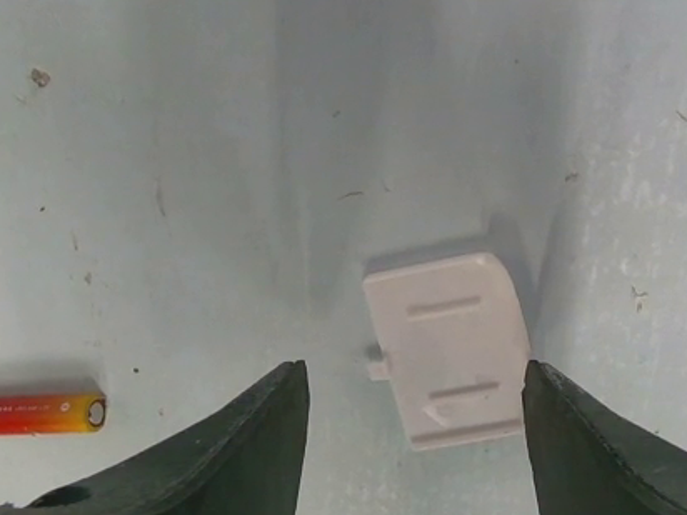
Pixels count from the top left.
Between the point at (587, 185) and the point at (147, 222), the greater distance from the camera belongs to the point at (147, 222).
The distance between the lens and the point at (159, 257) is 16.5 cm.
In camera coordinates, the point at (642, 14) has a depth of 12.7 cm.
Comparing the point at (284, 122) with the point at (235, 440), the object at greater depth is the point at (284, 122).
